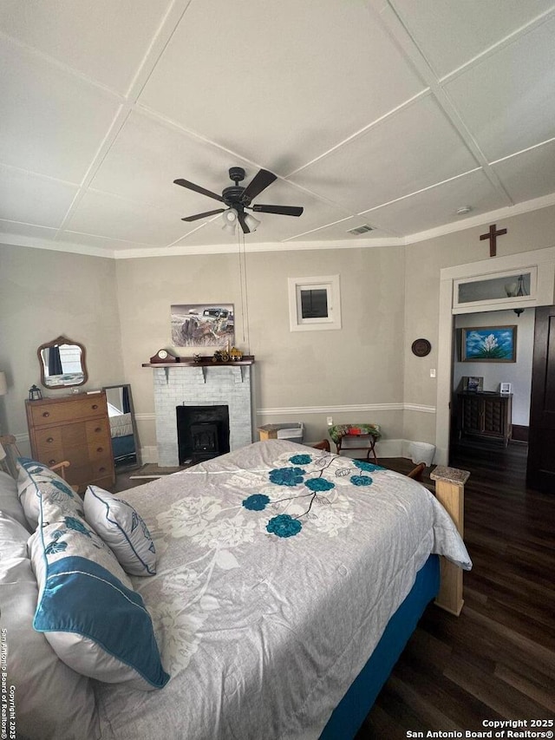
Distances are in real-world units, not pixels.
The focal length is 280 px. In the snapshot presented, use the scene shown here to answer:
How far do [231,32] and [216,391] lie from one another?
10.8ft

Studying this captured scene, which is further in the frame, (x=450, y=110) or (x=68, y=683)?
(x=450, y=110)

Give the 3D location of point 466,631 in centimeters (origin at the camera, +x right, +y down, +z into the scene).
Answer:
(108, 149, 161)

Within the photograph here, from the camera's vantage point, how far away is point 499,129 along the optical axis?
1812 millimetres

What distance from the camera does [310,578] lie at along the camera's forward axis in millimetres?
1089

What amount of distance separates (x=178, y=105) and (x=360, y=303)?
2.88 meters

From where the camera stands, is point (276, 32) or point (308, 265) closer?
point (276, 32)

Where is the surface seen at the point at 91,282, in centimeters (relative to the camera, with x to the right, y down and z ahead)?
(-242, -114, 367)

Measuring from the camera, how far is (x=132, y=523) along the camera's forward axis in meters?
1.20

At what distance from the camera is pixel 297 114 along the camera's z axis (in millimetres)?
1639

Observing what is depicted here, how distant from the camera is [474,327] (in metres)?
4.73

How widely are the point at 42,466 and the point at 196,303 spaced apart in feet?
8.92

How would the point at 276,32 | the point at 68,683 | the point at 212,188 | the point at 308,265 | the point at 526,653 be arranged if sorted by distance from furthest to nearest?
1. the point at 308,265
2. the point at 212,188
3. the point at 526,653
4. the point at 276,32
5. the point at 68,683

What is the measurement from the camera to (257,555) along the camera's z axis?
4.02 feet

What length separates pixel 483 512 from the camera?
2.69 metres

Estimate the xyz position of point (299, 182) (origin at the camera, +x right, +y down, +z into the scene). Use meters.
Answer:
(0.18, -1.56, 2.35)

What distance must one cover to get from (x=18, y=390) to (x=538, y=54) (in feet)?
16.1

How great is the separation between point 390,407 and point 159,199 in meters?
3.65

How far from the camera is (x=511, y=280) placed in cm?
315

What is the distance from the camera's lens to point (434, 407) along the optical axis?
3654 millimetres

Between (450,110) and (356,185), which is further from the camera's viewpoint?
(356,185)

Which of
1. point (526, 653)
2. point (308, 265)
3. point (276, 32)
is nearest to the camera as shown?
point (276, 32)

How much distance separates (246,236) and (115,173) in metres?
1.67
